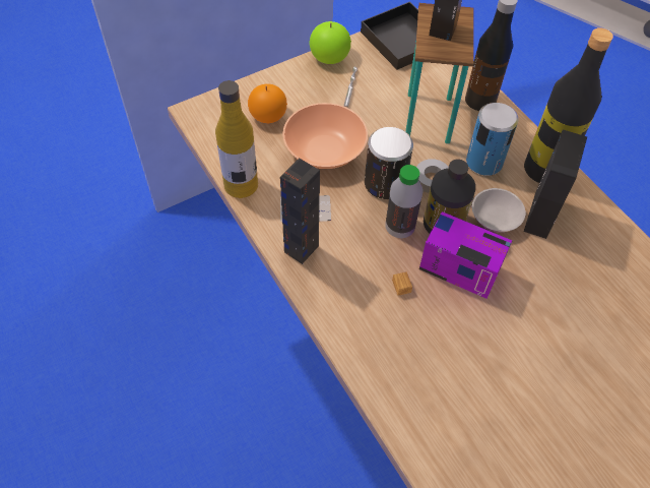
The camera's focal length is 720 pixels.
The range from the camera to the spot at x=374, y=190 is 1.23 m.
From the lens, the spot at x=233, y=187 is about 1.22 m away.
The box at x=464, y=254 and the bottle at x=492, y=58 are 0.39 m apart.
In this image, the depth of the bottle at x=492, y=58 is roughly 1.25 m.
